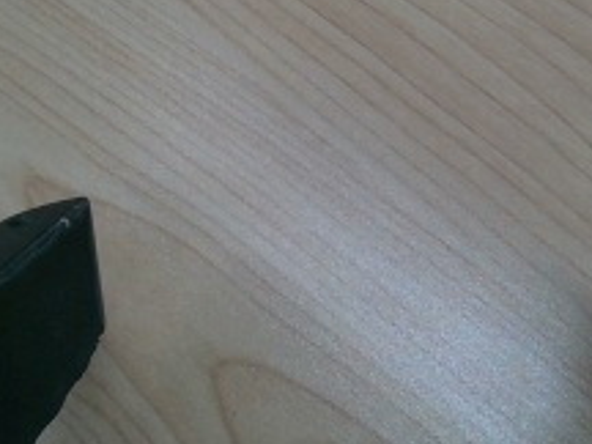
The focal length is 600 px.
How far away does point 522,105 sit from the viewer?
13.0 cm

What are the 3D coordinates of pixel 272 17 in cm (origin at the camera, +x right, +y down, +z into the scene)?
(-0.6, -5.1, 14.5)

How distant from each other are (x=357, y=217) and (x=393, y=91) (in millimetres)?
33

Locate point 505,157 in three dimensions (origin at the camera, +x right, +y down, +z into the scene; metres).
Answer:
(0.045, -0.014, 0.125)

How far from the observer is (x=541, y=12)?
0.141 meters

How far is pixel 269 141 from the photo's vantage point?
0.131 m

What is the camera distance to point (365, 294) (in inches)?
4.53

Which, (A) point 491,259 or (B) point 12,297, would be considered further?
(A) point 491,259

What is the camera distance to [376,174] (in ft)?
0.412

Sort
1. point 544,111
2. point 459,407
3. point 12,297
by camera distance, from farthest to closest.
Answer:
point 544,111
point 459,407
point 12,297

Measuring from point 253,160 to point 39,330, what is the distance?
0.203ft

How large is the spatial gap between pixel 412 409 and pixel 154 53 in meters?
0.098

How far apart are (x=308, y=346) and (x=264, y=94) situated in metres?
0.058

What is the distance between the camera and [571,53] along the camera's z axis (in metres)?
0.135

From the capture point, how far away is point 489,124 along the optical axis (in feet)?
0.422

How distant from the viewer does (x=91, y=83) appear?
14.0cm

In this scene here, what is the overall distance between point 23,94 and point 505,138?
110 millimetres

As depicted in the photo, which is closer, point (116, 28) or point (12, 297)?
point (12, 297)

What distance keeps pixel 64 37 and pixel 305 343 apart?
0.314ft

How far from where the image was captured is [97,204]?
0.127 meters

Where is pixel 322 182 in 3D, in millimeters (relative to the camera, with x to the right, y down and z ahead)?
(6, -8, 126)

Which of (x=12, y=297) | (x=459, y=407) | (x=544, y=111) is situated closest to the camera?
(x=12, y=297)

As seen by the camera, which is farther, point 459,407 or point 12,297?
point 459,407
